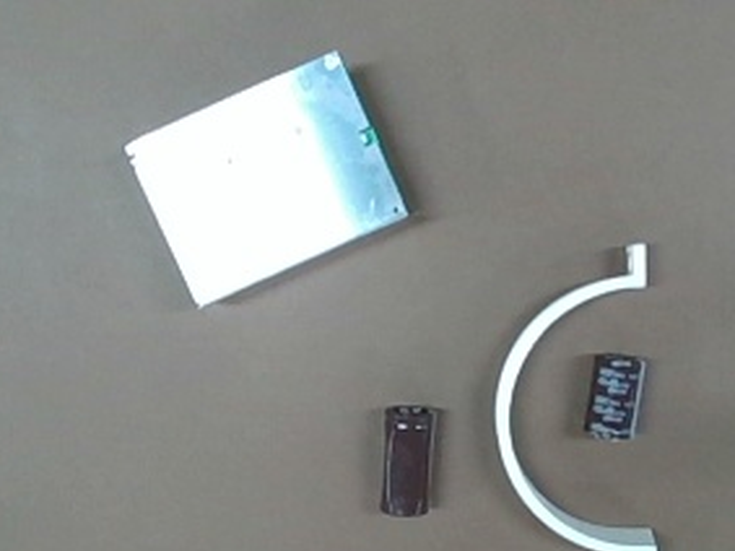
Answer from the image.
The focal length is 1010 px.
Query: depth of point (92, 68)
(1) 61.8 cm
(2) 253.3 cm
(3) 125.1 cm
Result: 1
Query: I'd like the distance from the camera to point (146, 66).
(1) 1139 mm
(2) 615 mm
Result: 2
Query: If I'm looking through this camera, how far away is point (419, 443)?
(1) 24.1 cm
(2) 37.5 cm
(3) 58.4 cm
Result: 3
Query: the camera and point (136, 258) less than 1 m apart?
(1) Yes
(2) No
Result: 1
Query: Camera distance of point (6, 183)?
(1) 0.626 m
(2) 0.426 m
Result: 1
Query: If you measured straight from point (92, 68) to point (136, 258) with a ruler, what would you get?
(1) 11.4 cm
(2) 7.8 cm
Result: 1
